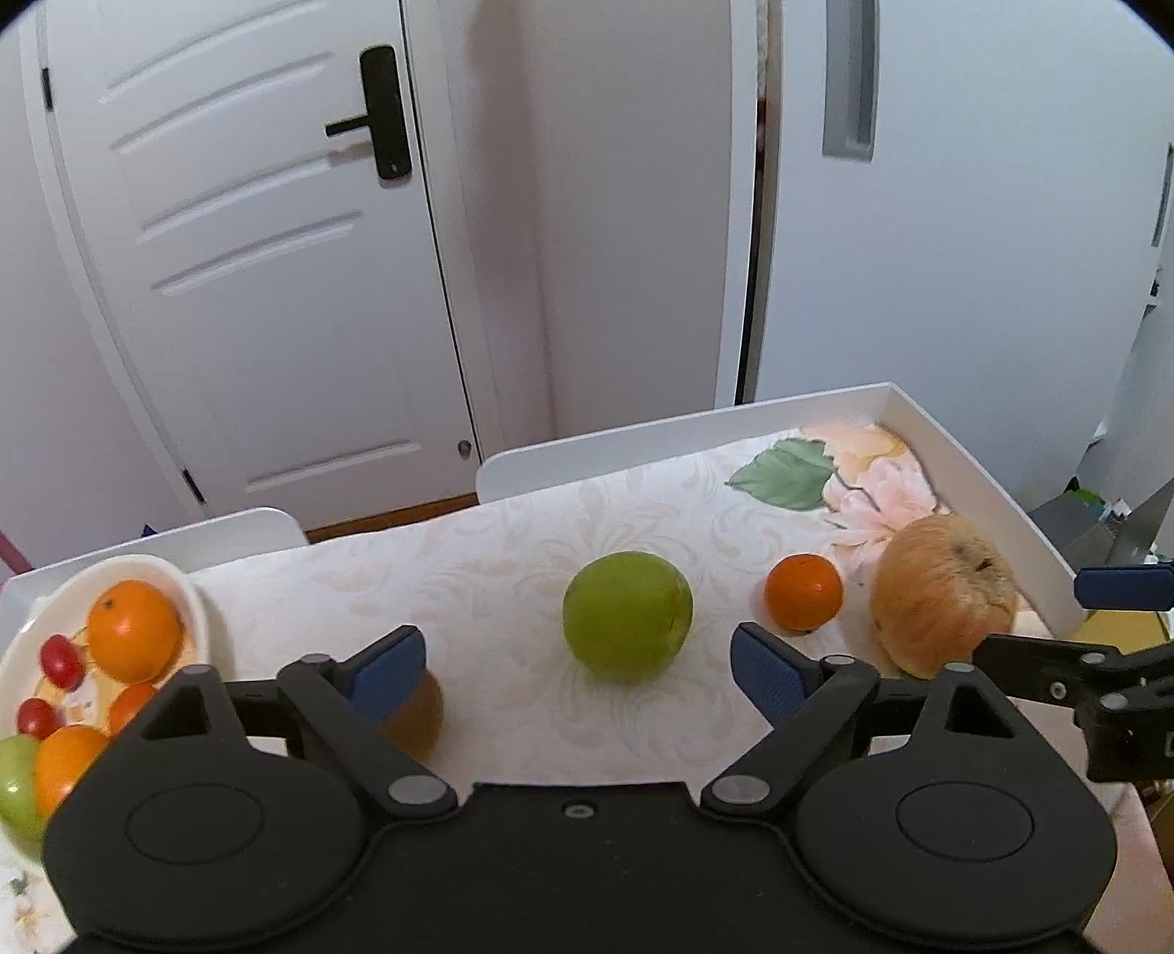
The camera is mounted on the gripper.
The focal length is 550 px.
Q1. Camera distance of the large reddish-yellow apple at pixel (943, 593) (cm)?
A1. 17.5 centimeters or so.

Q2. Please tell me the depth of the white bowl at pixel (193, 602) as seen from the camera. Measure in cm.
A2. About 22.2 centimeters.

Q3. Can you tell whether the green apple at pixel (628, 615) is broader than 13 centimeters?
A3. No.

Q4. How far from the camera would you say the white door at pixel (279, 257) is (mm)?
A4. That's 879 millimeters.

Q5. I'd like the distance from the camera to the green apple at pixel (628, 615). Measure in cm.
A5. It's 20.0 centimeters away.

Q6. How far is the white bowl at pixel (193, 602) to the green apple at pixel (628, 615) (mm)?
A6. About 212 millimeters apart.

